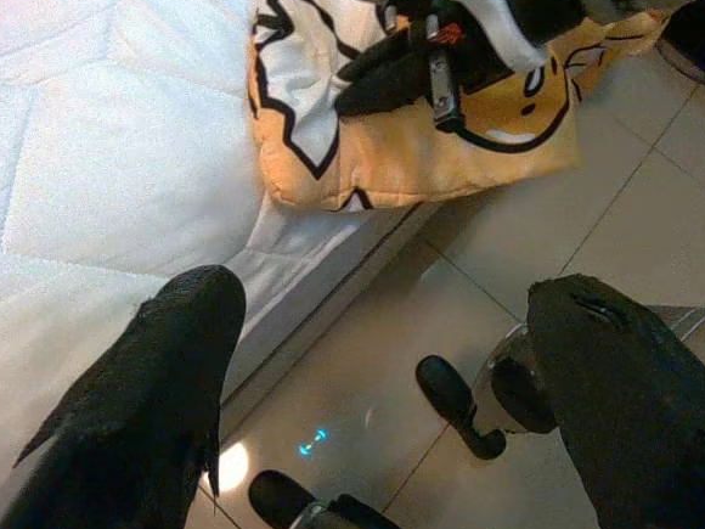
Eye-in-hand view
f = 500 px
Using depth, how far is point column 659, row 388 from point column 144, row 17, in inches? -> 11.1 inches
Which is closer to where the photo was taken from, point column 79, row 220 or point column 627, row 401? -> point column 627, row 401
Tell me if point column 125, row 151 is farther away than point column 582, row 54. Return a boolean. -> false
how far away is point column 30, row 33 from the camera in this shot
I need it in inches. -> 9.5 inches
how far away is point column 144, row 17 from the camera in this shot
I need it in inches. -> 10.0 inches
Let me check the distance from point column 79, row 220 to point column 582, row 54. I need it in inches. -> 16.8 inches
